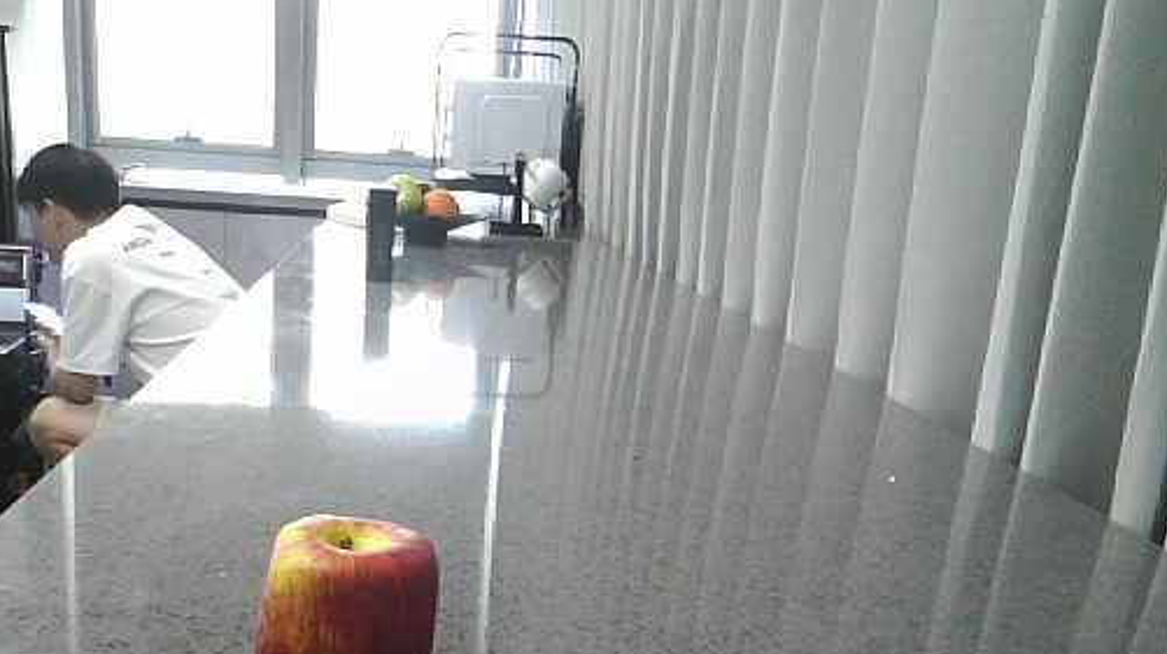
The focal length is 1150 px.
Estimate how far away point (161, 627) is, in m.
0.494
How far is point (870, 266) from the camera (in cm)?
114.0
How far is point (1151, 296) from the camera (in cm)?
69.7
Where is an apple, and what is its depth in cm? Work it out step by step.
Location: (348, 613)
Edges: (263, 603), (433, 627)
Size in the image = √((433 - 263)² + (627 - 603)²) = 172 px
Real size ≈ 6.1 cm
Depth = focal length × real size / size in the image = 1150 × 6.1 / 172 = 40.8 cm
